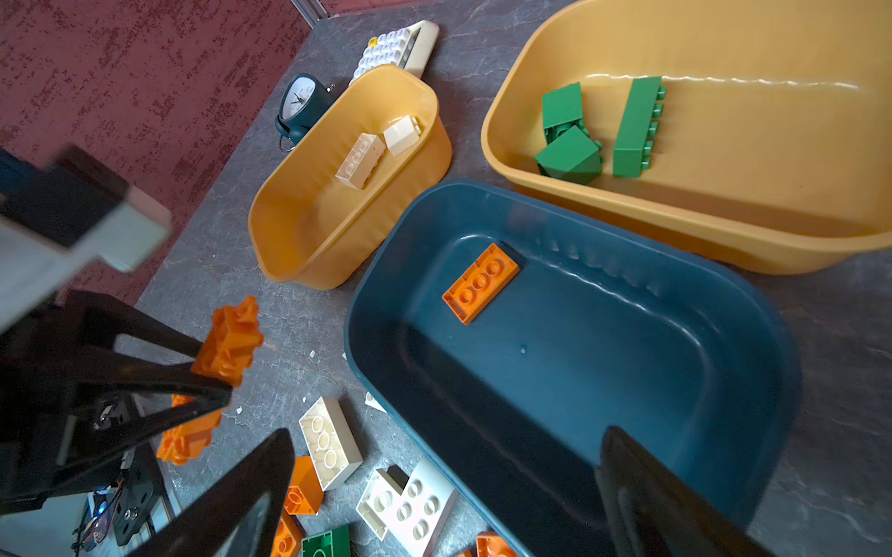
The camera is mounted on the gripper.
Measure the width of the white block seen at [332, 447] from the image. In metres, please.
0.041 meters
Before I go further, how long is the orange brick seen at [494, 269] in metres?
0.064 meters
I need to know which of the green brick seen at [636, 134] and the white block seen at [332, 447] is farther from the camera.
the white block
